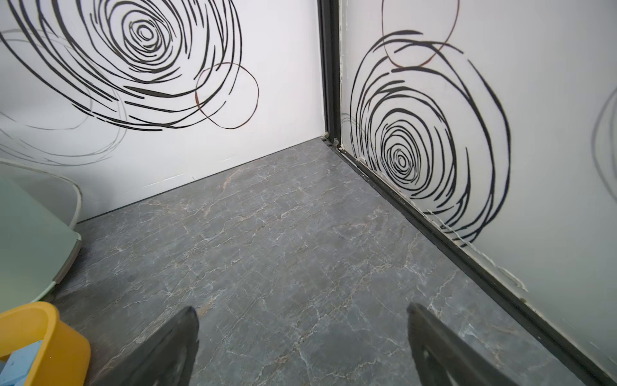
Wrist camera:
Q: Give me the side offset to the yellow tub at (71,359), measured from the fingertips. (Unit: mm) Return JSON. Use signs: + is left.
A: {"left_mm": 216}
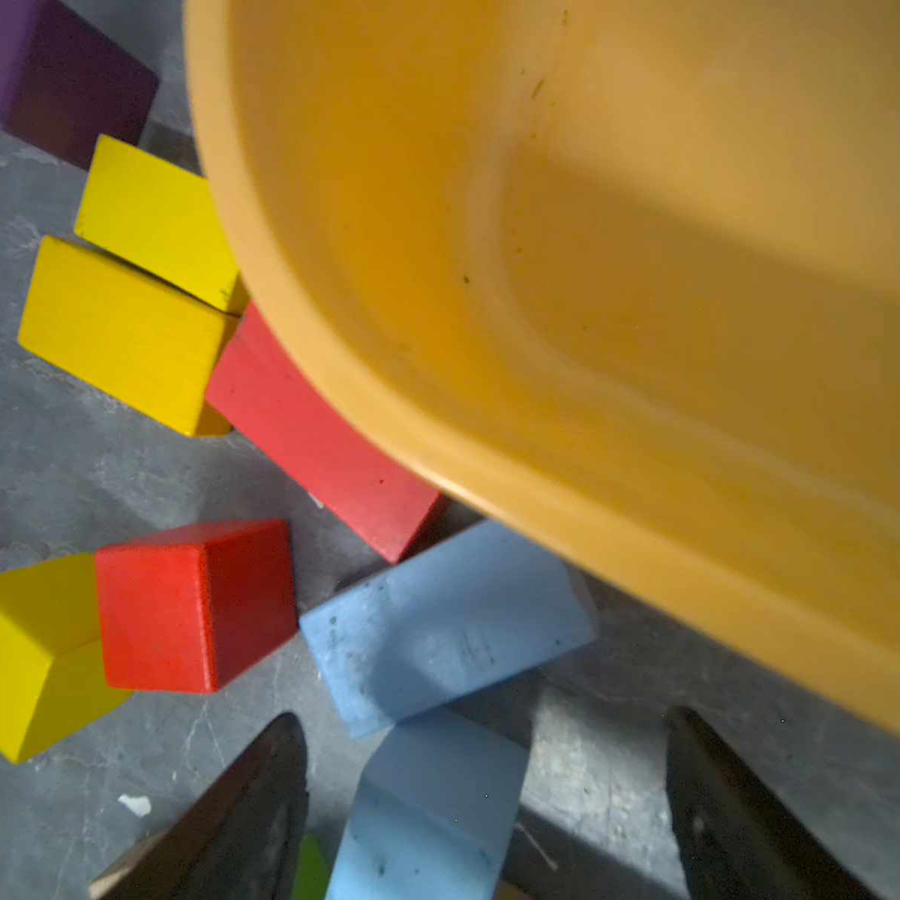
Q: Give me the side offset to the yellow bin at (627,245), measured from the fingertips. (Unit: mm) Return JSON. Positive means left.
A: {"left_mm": -28}
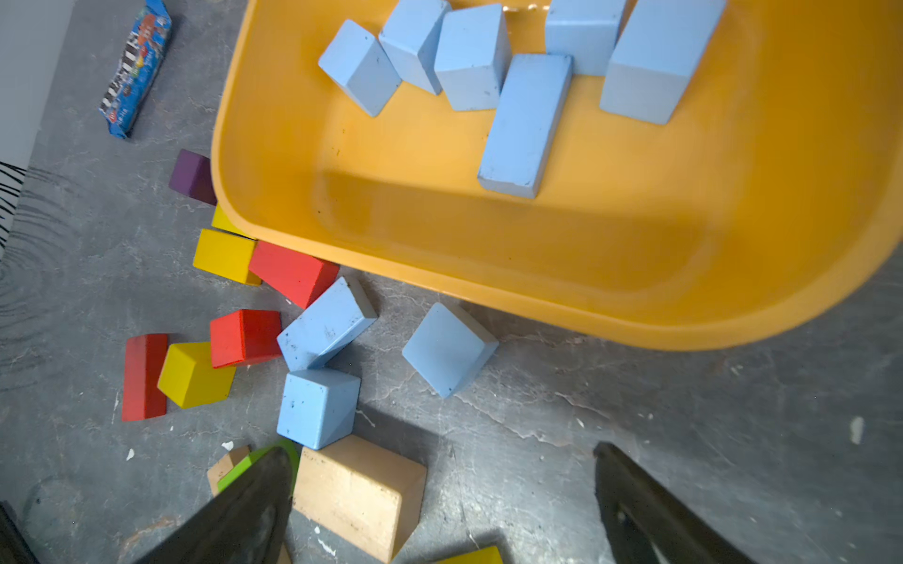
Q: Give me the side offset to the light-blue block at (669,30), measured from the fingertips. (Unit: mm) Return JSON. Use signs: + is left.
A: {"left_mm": -84}
